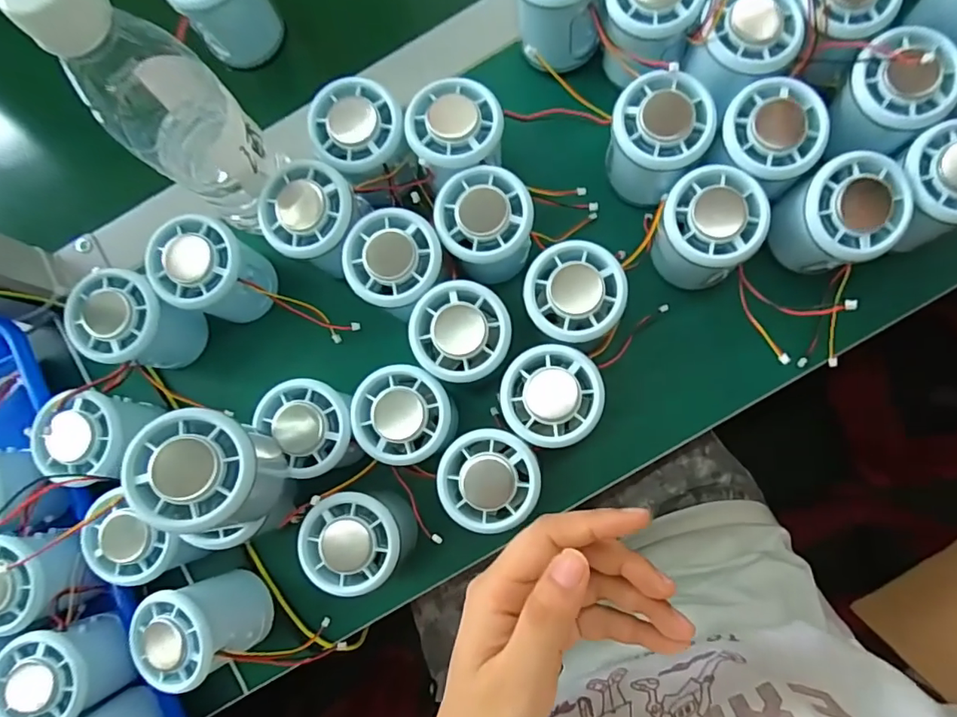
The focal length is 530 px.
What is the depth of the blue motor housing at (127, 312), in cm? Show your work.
Edges: (63, 312), (208, 324)
Actual span ≈ 9.5 cm
Span in the image = √((208 - 63)² + (324 - 312)²) = 145 px
Distance = focal length × actual span / span in the image = 530 × 9.5 / 145 = 34.7 cm
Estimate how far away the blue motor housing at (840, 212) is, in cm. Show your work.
Edges: (772, 211), (914, 211)
Actual span ≈ 8.4 cm
Span in the image = 914 - 772 = 142 px
Distance = focal length × actual span / span in the image = 530 × 8.4 / 142 = 31.4 cm
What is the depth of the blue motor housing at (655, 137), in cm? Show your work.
Edges: (654, 70), (654, 206)
Actual span ≈ 8.4 cm
Span in the image = 206 - 70 = 136 px
Distance = focal length × actual span / span in the image = 530 × 8.4 / 136 = 32.7 cm
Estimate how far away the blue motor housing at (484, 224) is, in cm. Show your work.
Edges: (483, 164), (483, 284)
Actual span ≈ 7.5 cm
Span in the image = 284 - 164 = 120 px
Distance = focal length × actual span / span in the image = 530 × 7.5 / 120 = 33.1 cm
